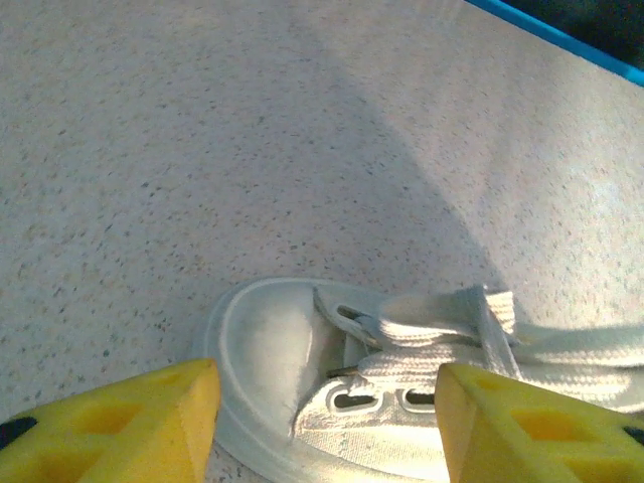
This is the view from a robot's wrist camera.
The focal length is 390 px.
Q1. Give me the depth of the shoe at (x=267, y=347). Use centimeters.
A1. about 16.8 centimeters

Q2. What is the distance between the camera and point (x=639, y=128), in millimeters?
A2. about 467 millimeters

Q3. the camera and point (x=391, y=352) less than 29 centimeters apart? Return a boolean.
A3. true

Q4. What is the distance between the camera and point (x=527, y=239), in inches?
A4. about 12.5 inches

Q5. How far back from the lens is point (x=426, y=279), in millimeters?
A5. about 272 millimeters

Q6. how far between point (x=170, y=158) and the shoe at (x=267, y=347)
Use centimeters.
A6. about 16.9 centimeters

